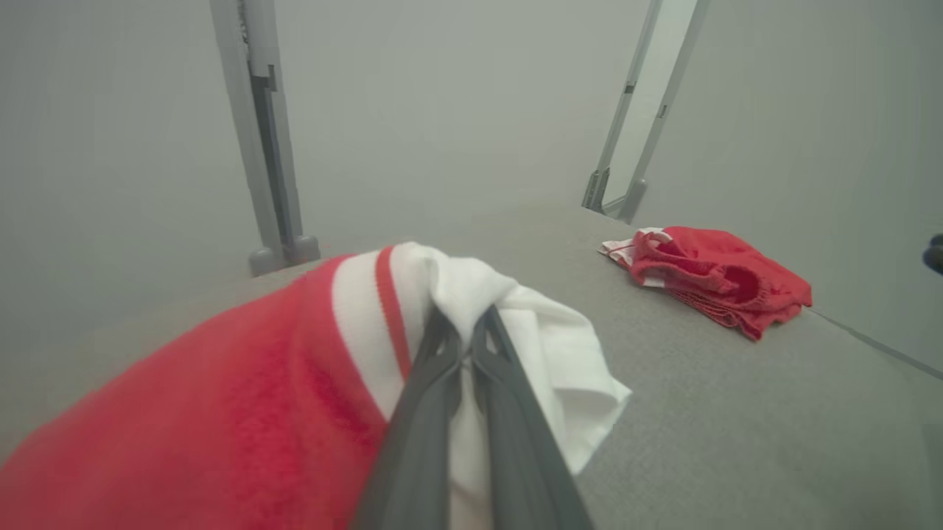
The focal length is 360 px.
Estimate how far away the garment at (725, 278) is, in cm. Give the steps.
Physical size ~ 17.4 cm
Edges: (635, 234), (797, 314)
Apparent size = sqrt((797 - 635)**2 + (314 - 234)**2) = 181 px
Distance from the camera = focal length * physical size / apparent size = 360 * 17.4 / 181 = 34.6 cm
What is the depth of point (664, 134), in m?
1.002
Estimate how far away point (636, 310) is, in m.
0.330
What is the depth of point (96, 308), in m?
0.455
